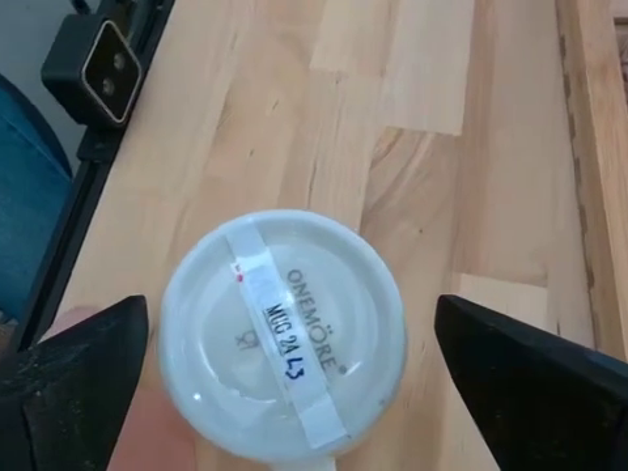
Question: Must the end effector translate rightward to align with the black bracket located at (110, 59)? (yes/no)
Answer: no

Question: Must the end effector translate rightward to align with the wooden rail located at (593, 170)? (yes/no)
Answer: yes

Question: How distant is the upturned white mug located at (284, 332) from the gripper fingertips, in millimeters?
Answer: 7 millimeters

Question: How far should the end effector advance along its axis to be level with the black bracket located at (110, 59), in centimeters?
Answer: 15.7 centimeters

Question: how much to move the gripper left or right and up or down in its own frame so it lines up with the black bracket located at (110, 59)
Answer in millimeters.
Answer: left 92 millimeters, then up 66 millimeters

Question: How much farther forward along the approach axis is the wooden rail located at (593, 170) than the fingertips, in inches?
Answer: 4.2 inches

